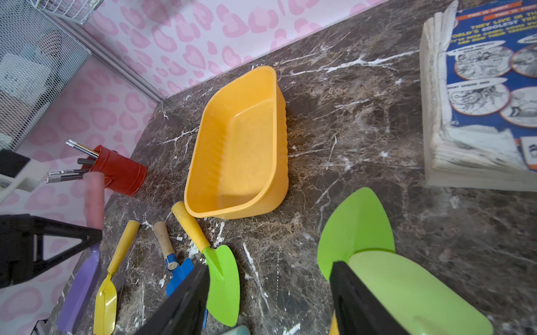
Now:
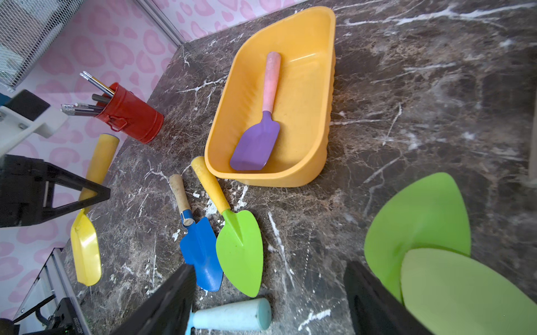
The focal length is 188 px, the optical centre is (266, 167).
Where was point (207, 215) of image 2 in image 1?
[190, 256]
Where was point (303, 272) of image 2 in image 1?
[275, 293]
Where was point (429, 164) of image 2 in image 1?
[360, 181]
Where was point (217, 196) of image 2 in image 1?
[197, 236]
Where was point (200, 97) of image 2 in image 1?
[179, 146]
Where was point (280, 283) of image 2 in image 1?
[257, 308]
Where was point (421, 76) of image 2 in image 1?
[347, 111]
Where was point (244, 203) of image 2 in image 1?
[222, 239]
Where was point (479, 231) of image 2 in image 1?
[400, 229]
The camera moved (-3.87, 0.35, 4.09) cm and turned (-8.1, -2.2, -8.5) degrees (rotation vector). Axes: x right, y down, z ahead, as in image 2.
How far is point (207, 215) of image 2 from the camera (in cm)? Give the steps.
Match in image 1: (190, 256)
Lens distortion: small, but non-square pixels can throw off triangulation
Depth ≈ 30.4 cm
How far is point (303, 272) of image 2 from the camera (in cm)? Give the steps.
Match in image 1: (275, 293)
Lens distortion: small, but non-square pixels can throw off triangulation
Depth ≈ 20.5 cm
